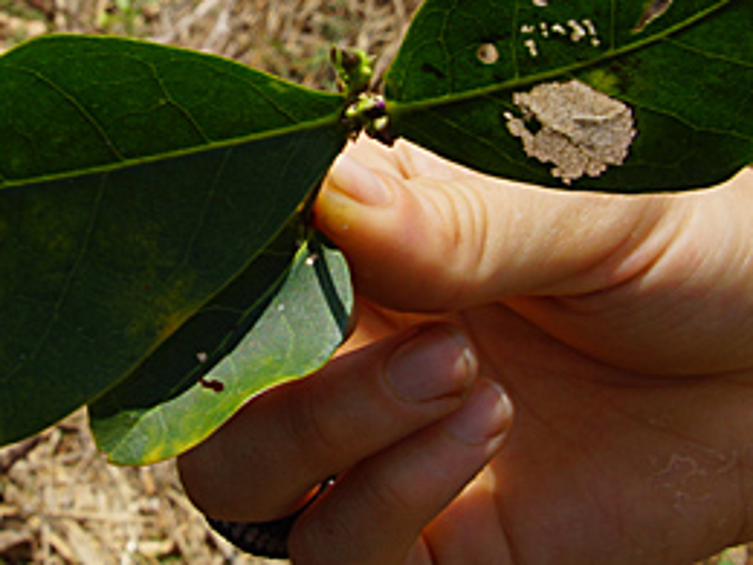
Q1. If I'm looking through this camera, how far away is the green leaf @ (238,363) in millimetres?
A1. 228

